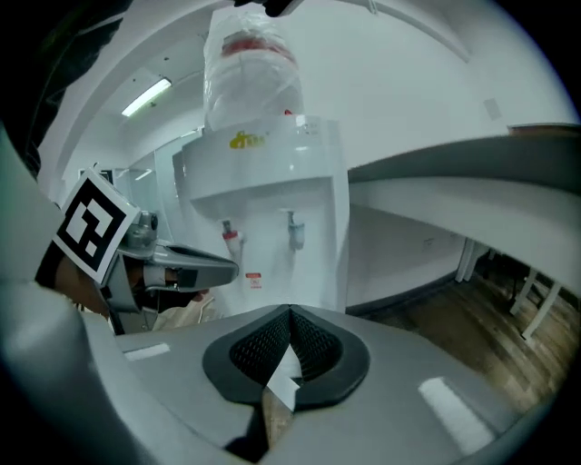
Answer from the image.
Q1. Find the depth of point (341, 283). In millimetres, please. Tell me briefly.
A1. In camera coordinates, point (341, 283) has a depth of 260 mm.

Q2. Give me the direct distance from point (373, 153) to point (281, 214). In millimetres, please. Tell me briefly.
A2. Between point (373, 153) and point (281, 214), the distance is 500 mm.

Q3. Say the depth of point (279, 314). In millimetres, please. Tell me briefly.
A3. Point (279, 314) has a depth from the camera of 89 mm.

